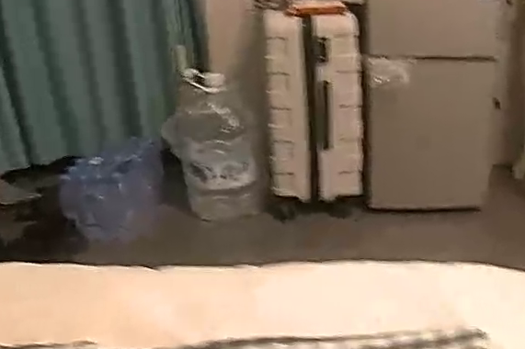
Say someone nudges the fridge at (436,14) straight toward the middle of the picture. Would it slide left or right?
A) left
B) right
A

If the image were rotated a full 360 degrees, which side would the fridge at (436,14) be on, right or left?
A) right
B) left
A

